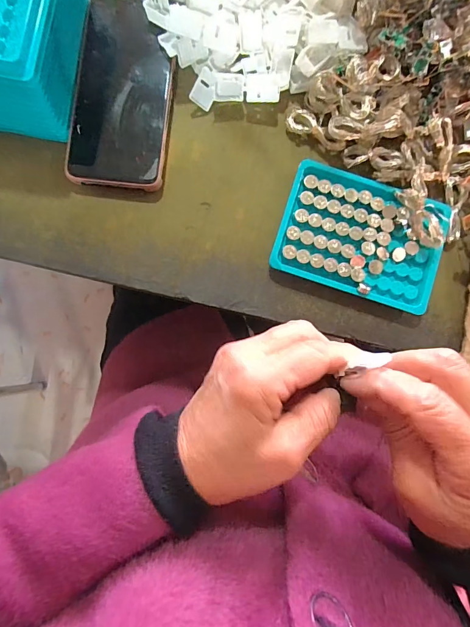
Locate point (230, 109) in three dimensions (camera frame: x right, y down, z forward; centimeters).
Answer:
(-0.4, -17.7, 31.4)

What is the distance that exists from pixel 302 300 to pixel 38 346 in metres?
0.90

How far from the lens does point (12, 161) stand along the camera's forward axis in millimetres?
306

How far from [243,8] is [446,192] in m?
0.23

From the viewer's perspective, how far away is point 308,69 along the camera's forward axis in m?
0.30

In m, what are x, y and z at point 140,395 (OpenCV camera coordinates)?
(-0.102, 0.089, 0.395)

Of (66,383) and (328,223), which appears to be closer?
(328,223)

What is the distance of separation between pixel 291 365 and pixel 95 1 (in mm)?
347

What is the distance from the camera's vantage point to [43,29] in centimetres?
24.4

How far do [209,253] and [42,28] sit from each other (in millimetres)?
187

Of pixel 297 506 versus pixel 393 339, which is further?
pixel 393 339

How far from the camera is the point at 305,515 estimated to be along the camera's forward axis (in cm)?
24.9

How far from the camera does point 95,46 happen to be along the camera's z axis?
0.31 m

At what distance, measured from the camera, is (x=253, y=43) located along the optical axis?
298mm

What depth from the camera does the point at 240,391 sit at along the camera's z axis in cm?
18.6

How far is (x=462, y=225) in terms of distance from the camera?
0.996 ft

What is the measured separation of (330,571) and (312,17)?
0.40 meters

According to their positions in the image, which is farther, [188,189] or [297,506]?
[188,189]

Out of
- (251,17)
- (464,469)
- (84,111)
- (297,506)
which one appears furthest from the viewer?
(84,111)

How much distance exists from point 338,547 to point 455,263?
0.24 m

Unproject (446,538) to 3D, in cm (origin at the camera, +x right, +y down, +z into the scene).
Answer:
(11.6, 12.3, 19.9)

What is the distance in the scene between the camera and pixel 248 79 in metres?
0.30

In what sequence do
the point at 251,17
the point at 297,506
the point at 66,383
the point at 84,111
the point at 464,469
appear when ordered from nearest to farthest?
the point at 464,469, the point at 297,506, the point at 251,17, the point at 84,111, the point at 66,383
